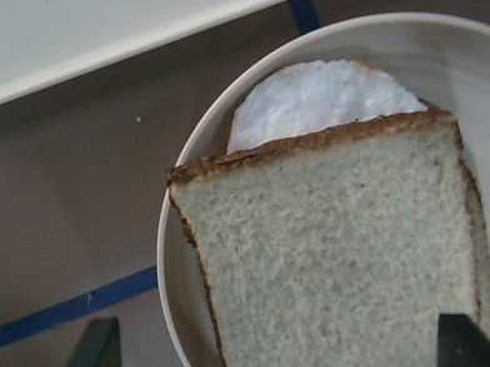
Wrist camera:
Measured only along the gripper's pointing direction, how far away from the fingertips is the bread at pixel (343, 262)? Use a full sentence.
Counting only the direction the gripper points, the bread at pixel (343, 262) is ahead of the jaw tips by 6.0 cm.
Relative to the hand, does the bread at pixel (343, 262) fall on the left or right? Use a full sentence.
In this image, the bread at pixel (343, 262) sits on the gripper's right.
